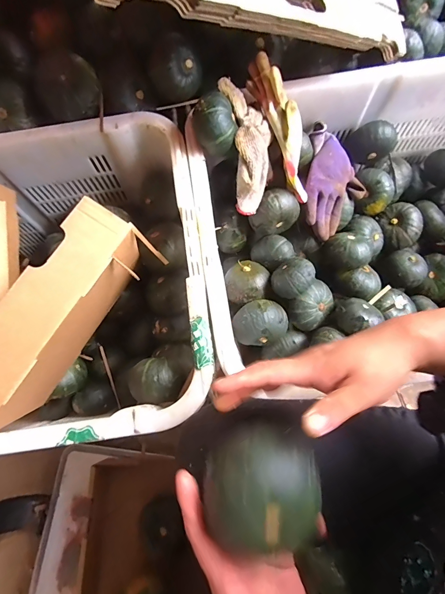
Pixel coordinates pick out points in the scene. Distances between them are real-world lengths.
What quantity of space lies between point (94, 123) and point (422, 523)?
649 millimetres

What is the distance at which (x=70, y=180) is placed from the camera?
1.943 feet

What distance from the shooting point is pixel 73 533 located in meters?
0.571

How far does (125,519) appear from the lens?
0.549m

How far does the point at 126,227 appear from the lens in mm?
406

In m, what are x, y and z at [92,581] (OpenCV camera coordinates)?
(-0.204, 0.449, 0.505)

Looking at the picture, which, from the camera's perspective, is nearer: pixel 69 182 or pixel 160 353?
pixel 160 353

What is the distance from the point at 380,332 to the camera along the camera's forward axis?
256 millimetres

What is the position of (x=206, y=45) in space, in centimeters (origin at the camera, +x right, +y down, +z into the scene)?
(-2.4, -38.1, 48.5)

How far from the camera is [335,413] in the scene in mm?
223

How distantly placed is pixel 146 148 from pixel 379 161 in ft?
1.412

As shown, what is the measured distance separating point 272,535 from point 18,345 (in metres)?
0.320

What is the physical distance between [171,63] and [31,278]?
36.5cm

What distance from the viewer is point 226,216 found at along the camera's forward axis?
0.636 meters

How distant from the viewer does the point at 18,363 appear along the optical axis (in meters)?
0.363

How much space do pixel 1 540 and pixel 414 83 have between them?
1.143 m

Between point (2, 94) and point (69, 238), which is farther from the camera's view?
point (2, 94)

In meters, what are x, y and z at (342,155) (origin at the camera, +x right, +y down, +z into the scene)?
(0.210, -0.246, 0.558)

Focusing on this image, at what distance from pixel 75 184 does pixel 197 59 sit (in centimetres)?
30.7

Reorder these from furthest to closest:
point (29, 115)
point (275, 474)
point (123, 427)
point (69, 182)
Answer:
point (69, 182) → point (29, 115) → point (123, 427) → point (275, 474)

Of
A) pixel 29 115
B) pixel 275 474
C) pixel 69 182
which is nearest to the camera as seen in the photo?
pixel 275 474

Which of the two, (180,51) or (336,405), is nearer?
(336,405)

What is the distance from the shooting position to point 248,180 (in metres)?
0.476
